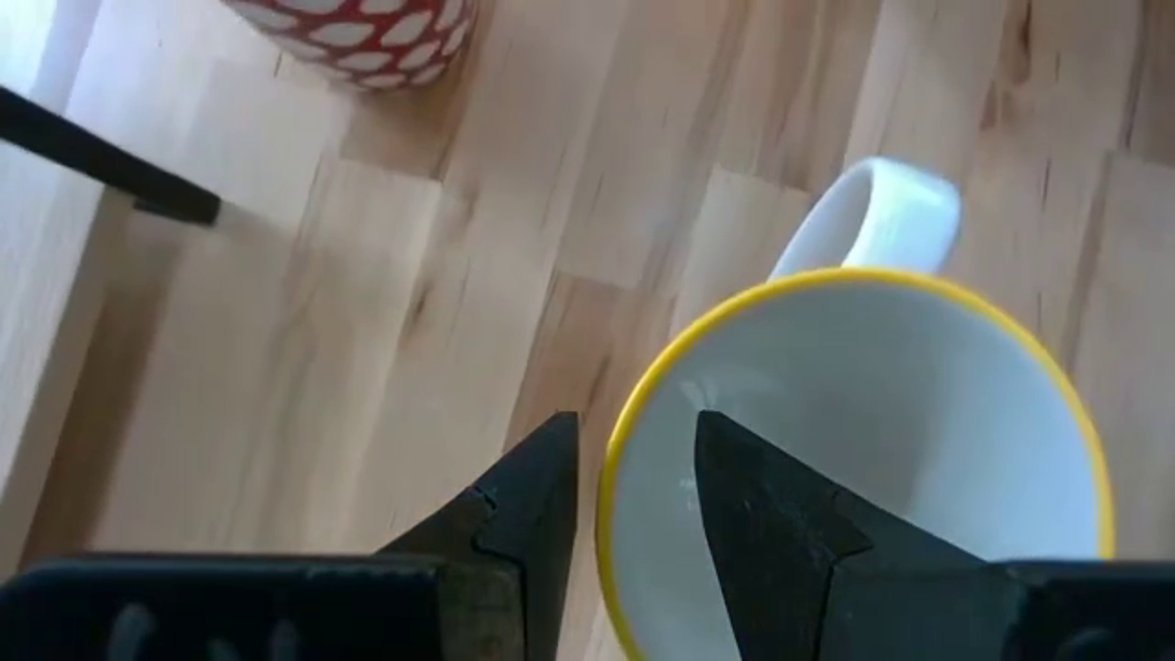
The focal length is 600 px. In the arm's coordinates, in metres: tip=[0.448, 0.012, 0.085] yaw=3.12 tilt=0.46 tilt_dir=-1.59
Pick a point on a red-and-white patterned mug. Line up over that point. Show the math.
Red-and-white patterned mug: pixel (380, 44)
Going straight down, the gripper lands at: (646, 438)
Error right in the image ≈ -0.069 m
Error up in the image ≈ 0.106 m
Image right, in the arm's axes = (cos(yaw), sin(yaw)) = (cos(3.12), sin(3.12)) = (-1.000, 0.022)
Image up, in the arm's axes = (-sin(yaw), cos(yaw)) = (-0.022, -1.000)
Move = error right × image right + error up × image up = -0.069 × (-1.000, 0.022) + 0.106 × (-0.022, -1.000) = (0.067, -0.108) m
New position = tip + move = (0.448, 0.012) + (0.067, -0.108) = (0.515, -0.096) m
Distance to move = √(0.067² + (-0.108)²) = 0.127 m
Already lined up (within 0.02 m)? 0.127 ≥ 0.02, so no
